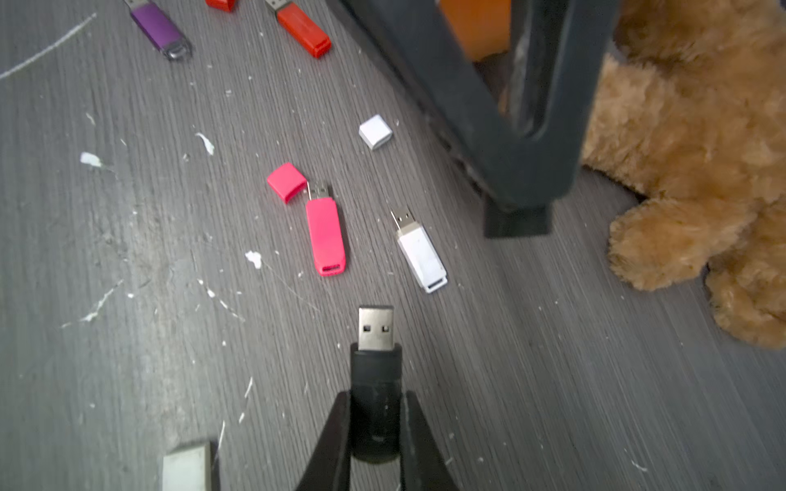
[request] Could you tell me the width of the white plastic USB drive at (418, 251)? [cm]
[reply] Around 1.9 cm.
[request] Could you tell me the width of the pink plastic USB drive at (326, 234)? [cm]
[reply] Around 1.8 cm.
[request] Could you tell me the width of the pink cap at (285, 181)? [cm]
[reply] Around 1.9 cm.
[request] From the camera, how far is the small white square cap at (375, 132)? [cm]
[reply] Around 18.9 cm.
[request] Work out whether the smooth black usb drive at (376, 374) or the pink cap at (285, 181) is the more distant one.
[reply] The pink cap.
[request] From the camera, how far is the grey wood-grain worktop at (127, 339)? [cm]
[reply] Around 14.1 cm.
